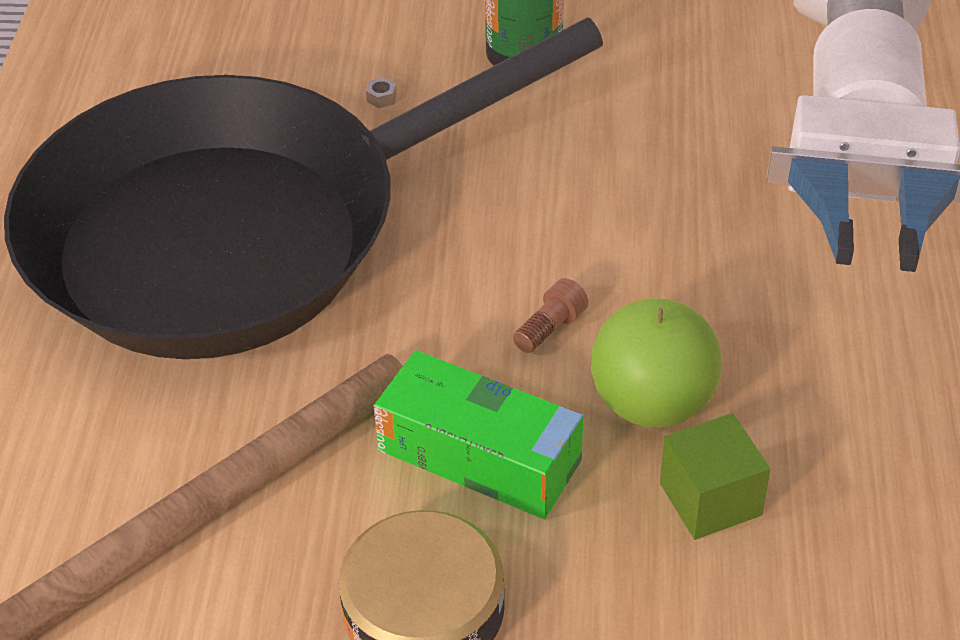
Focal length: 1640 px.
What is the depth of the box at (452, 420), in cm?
91.6
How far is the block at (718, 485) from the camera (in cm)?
89.7
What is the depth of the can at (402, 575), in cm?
84.0
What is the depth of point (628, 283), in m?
1.028
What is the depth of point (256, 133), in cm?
111.3
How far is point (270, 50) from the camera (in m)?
1.196
